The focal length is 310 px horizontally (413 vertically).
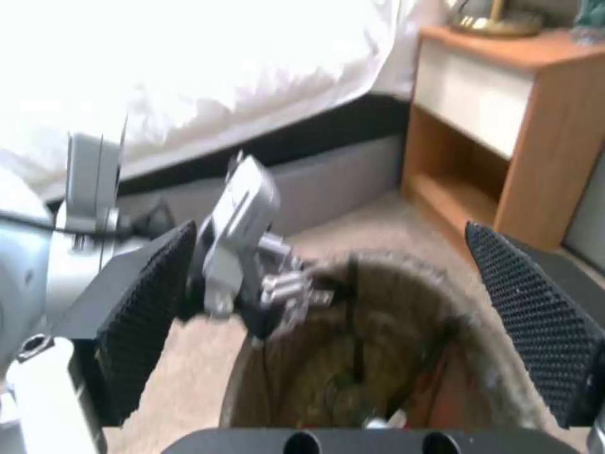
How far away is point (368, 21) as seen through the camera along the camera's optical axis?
744 mm

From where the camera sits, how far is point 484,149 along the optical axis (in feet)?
3.654

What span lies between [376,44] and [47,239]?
75.1 cm

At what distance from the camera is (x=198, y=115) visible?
29.62 inches

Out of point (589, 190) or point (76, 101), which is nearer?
point (76, 101)

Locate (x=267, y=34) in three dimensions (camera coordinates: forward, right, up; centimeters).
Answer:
(74.3, -8.4, 34.9)

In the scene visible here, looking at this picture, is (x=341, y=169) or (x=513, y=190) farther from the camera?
(x=341, y=169)

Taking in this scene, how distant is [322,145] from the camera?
3.079ft

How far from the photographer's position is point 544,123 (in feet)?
2.184

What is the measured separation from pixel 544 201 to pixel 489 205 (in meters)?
0.211

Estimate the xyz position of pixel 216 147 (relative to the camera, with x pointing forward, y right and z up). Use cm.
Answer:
(80.8, -22.5, 15.6)

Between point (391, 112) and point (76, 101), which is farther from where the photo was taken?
point (391, 112)

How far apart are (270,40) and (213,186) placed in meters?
0.329

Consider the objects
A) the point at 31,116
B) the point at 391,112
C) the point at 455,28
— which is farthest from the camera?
the point at 391,112

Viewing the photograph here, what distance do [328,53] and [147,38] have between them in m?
0.420

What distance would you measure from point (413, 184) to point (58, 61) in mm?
1024

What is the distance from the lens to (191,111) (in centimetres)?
74.4

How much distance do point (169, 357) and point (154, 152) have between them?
0.381 m

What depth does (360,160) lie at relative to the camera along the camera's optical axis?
0.997 m

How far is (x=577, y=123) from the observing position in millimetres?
702

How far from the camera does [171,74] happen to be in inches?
27.83

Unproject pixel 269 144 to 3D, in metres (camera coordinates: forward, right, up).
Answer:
(0.869, -0.093, 0.174)

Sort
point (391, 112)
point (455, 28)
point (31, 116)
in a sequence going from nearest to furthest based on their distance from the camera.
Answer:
point (31, 116) < point (455, 28) < point (391, 112)
